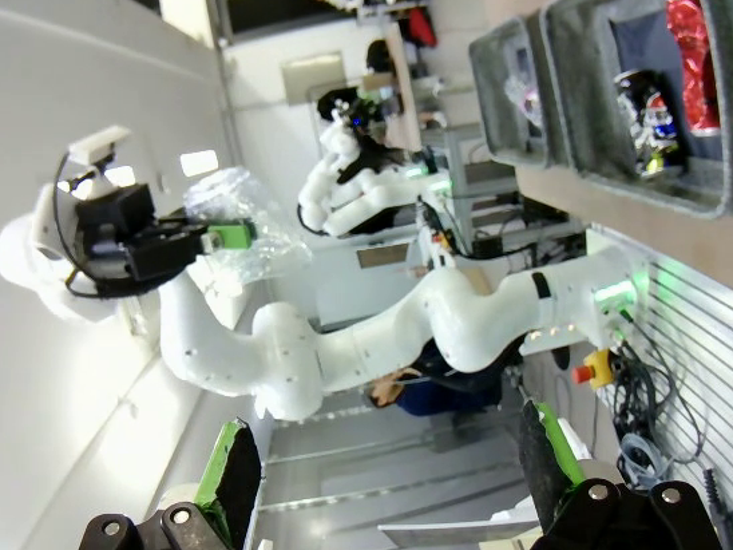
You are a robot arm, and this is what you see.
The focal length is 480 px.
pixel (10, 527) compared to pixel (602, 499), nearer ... pixel (602, 499)
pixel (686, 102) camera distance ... 0.3 meters
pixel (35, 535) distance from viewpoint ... 1.4 meters
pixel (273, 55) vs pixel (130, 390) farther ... pixel (273, 55)
